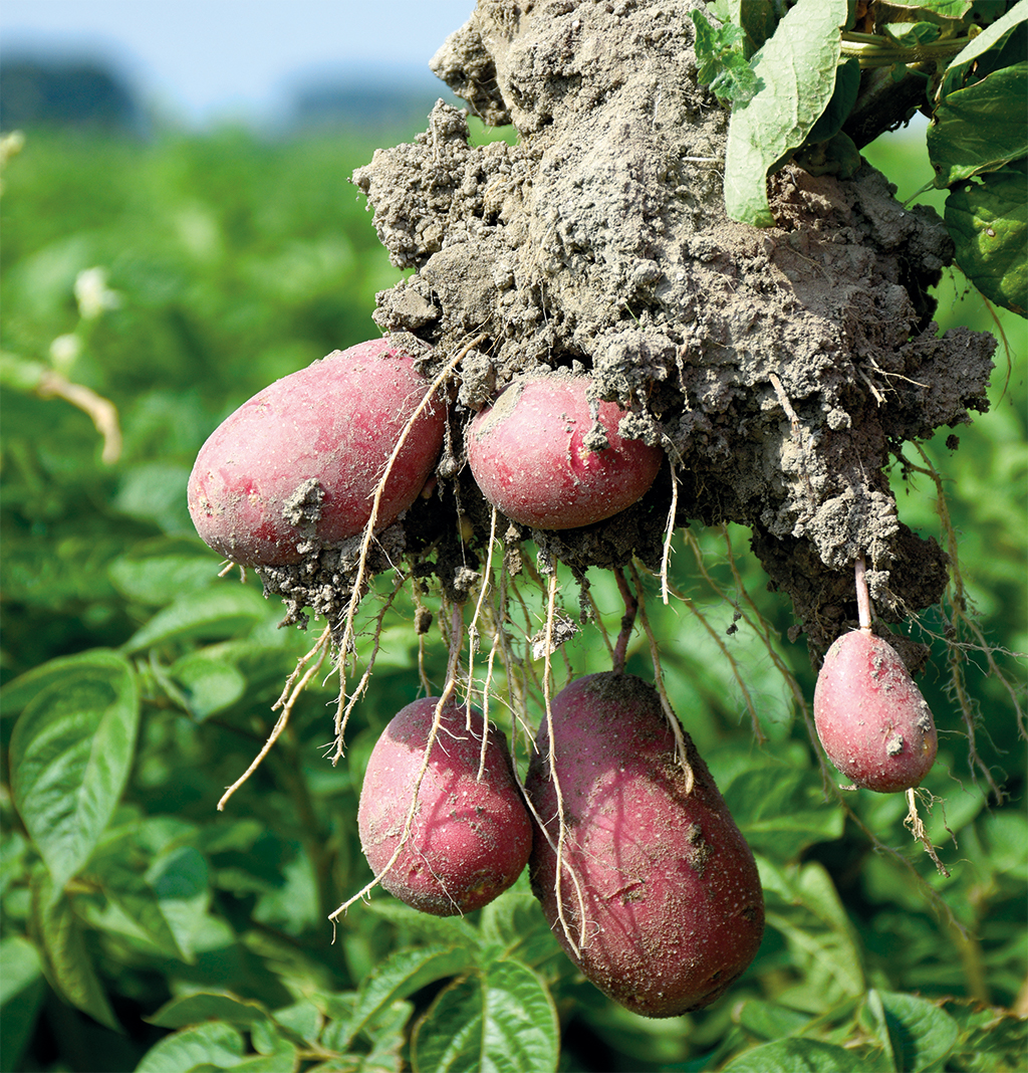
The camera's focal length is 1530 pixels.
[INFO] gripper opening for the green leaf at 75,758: 1.6 inches
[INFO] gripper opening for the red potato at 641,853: 2.1 inches
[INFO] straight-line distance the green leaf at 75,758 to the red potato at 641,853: 8.7 inches
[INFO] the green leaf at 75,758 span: 3.1 inches
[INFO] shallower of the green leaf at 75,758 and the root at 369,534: The root
